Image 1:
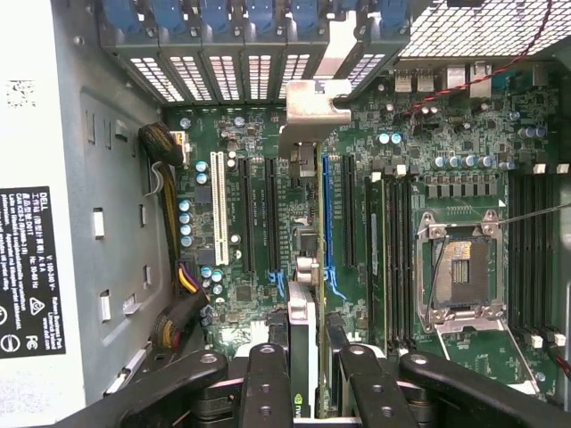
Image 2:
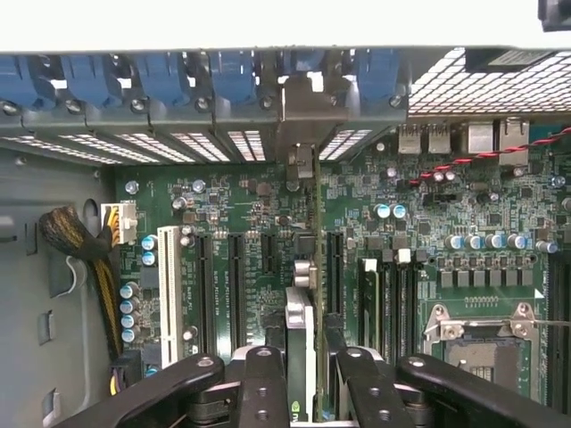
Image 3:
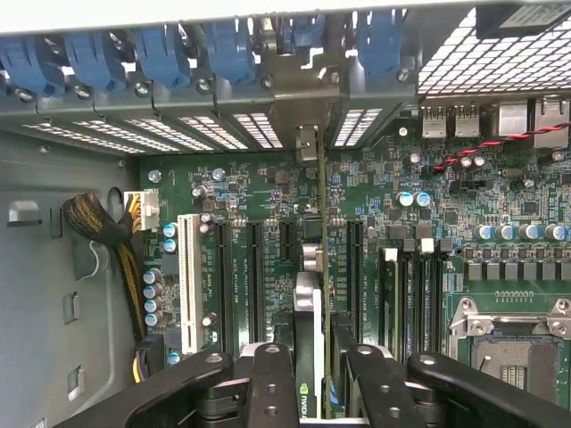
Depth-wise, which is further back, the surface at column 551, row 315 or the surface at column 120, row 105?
The surface at column 551, row 315.
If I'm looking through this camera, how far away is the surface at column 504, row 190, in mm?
207 mm.
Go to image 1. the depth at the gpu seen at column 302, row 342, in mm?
131 mm.
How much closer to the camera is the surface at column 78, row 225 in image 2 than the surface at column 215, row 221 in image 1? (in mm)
109 mm.
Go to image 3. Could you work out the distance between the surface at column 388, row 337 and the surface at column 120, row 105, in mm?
189 mm.
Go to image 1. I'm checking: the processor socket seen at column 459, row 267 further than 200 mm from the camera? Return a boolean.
True
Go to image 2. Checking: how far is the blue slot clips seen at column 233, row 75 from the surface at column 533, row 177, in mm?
217 mm.
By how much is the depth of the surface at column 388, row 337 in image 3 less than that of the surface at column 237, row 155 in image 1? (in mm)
64 mm.
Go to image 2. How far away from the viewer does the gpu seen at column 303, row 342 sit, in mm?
136 mm.
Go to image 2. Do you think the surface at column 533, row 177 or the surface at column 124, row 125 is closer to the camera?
The surface at column 124, row 125.
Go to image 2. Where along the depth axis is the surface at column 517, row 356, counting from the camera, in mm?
226 mm.
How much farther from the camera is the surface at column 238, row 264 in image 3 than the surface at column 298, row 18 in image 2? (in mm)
154 mm.
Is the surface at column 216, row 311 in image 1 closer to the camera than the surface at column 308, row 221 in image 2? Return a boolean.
False
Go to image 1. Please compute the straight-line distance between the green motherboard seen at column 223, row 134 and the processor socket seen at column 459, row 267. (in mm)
223 mm.
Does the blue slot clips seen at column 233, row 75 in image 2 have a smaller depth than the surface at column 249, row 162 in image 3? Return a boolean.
True
